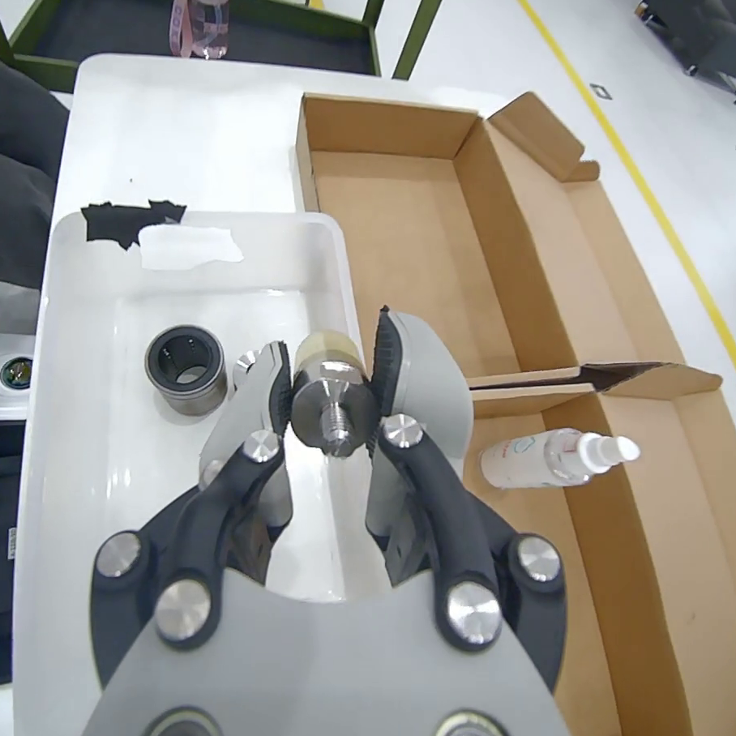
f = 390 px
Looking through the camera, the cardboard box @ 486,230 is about 44.2 cm away.
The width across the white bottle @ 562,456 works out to 4.0 cm.
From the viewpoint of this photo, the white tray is 29.3 cm away.
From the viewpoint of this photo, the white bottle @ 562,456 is 25.9 cm away.
